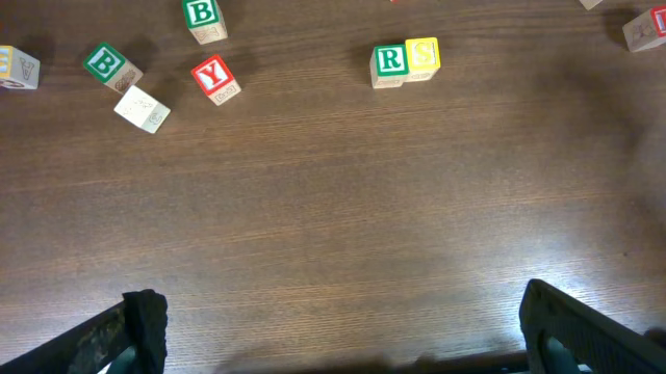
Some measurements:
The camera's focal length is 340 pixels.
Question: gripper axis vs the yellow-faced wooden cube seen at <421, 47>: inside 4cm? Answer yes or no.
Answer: No

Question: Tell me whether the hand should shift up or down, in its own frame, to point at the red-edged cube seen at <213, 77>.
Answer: Up

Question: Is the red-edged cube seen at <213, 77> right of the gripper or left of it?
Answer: Left

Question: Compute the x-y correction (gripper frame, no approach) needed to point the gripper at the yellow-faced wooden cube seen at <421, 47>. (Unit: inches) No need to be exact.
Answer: Right: 3in and up: 2in

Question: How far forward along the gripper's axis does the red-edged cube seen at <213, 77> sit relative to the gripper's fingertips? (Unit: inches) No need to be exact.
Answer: About 10in

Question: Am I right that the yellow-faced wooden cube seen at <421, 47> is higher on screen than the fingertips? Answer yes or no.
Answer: Yes

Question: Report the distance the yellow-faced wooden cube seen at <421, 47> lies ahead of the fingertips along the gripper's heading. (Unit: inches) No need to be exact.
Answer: About 11in

